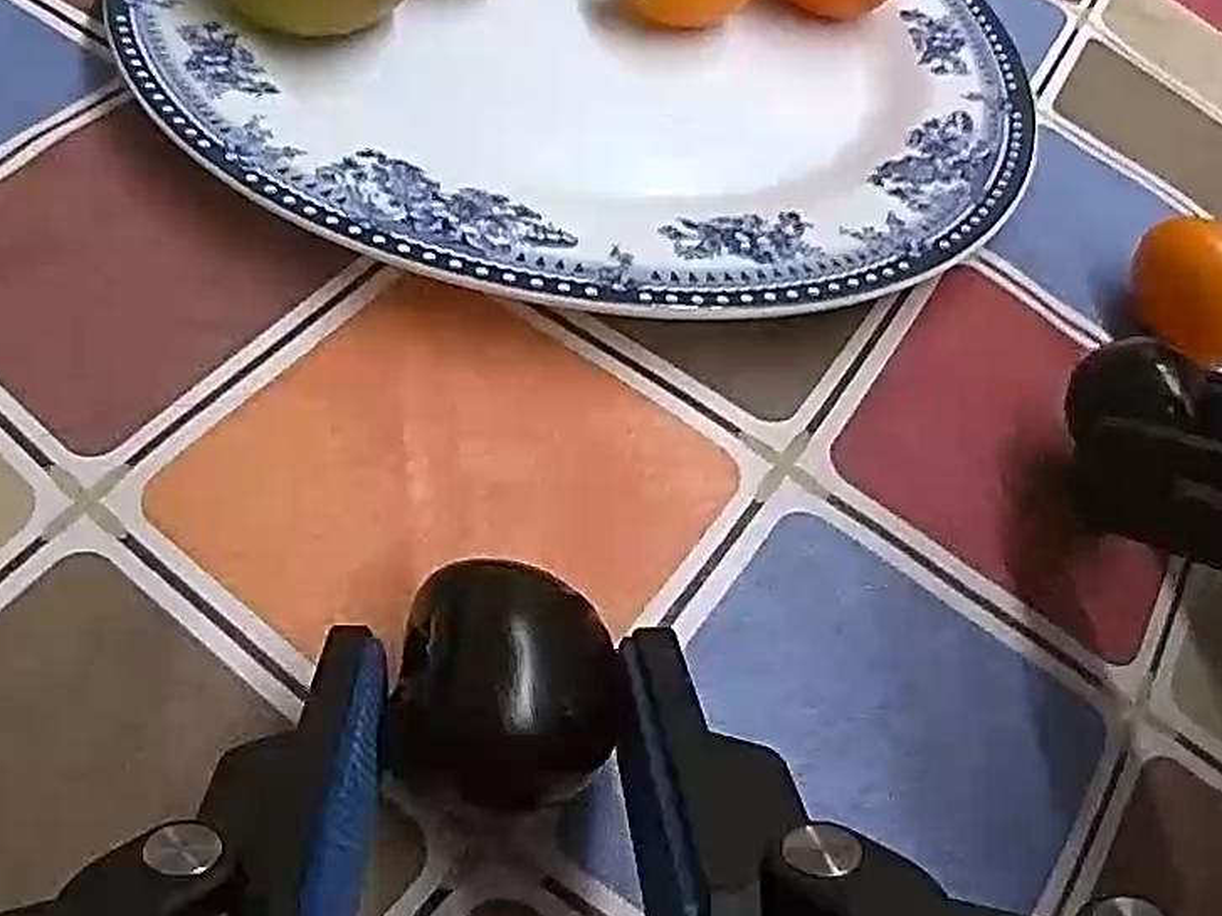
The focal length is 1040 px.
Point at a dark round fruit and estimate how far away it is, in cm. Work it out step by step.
Pixel: (506, 706)
Opposite edges: (484, 809), (539, 570)
Apparent span = √((539 - 484)² + (809 - 570)²) = 245 px
True span ≈ 2.8 cm
Distance from the camera = focal length · true span / apparent span = 1040 · 2.8 / 245 = 11.9 cm
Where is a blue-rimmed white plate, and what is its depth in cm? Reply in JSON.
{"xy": [515, 136], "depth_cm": 19.6}
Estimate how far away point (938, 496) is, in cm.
16.1
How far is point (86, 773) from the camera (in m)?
0.119
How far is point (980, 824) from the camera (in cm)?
12.8
